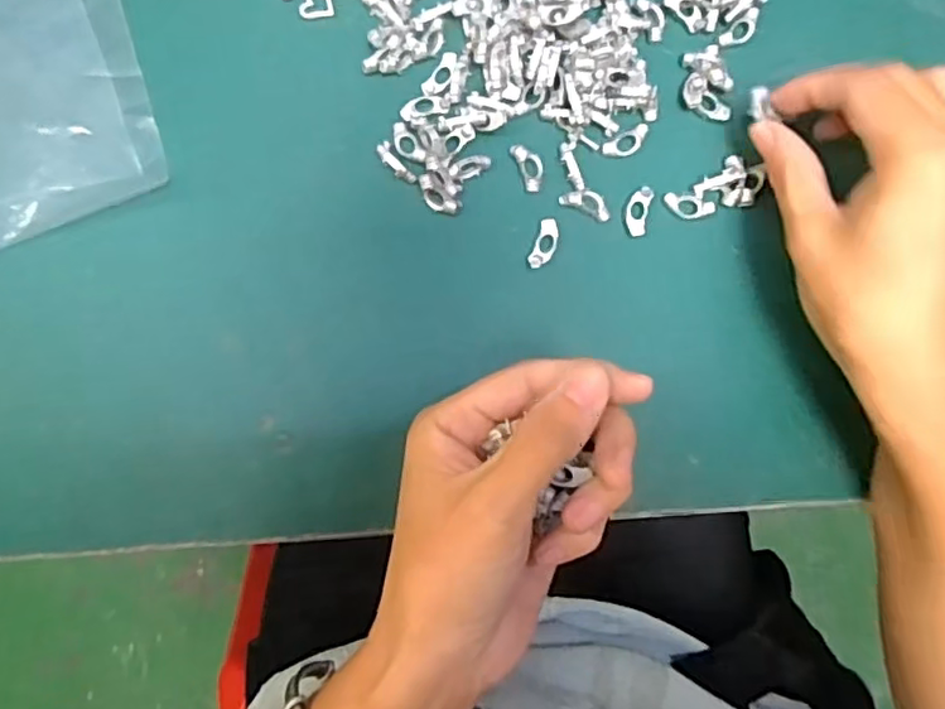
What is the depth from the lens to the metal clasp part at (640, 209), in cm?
30.1
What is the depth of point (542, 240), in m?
0.297
